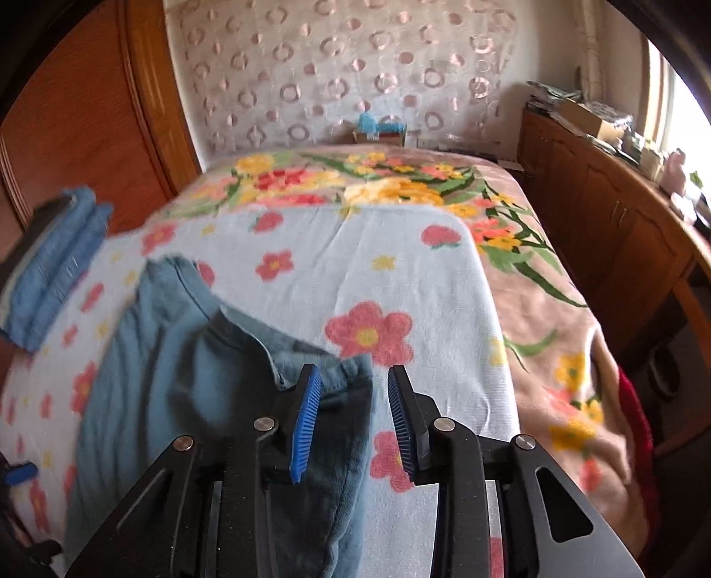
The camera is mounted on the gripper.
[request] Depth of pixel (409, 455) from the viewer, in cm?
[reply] 6.9 cm
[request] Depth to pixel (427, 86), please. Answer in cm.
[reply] 126.8 cm
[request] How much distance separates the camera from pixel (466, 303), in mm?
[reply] 177 mm
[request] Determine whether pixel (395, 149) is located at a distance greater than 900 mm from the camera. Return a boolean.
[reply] True
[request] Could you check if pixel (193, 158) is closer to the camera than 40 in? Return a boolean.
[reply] False
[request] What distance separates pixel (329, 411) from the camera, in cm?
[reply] 12.1 cm
